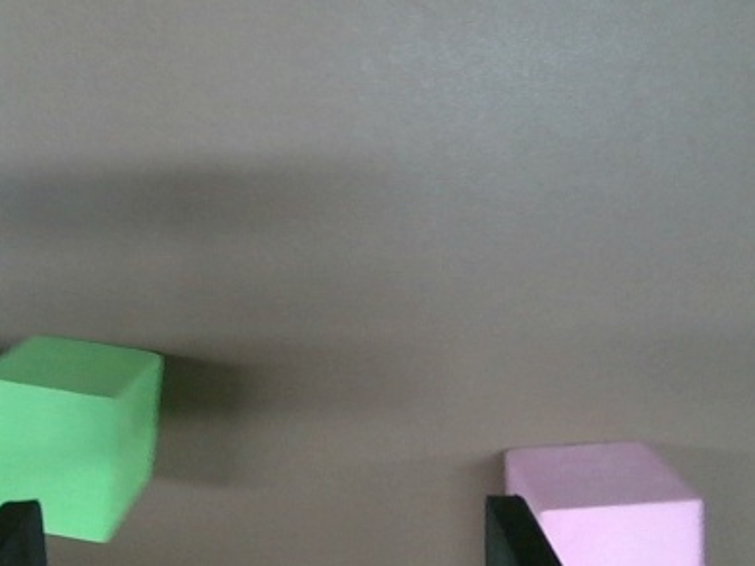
- Judging by the image, which way, down or up, should the green block at x=60, y=427 go to reach the pink block at x=618, y=518?
= down
- Should the pink block at x=618, y=518 be moved right in order to line up with the stationary gripper? True or false?
= False.
- Quick one: in the image, is the green block at x=60, y=427 right of the pink block at x=618, y=518 or left of it?
= left
